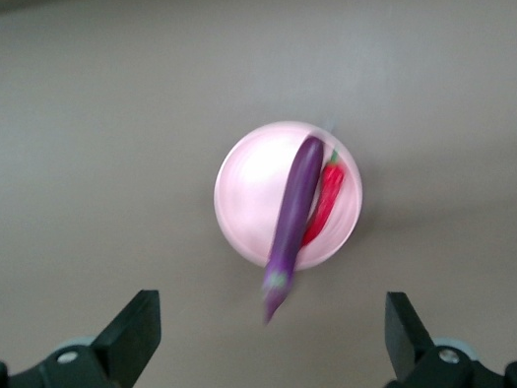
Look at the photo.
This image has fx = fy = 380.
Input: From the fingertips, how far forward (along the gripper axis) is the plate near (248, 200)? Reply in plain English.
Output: The remaining forward travel before the fingers are even with the plate near (248, 200) is 36.9 cm.
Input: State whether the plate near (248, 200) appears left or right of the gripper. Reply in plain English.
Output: Measured against the claw, the plate near (248, 200) lies left.
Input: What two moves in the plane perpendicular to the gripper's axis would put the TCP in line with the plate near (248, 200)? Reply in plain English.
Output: The sideways and vertical offset from the gripper's axis to the plate near (248, 200) is 6.0 cm to the left and 3.2 cm down.
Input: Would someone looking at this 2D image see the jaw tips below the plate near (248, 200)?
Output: Yes.
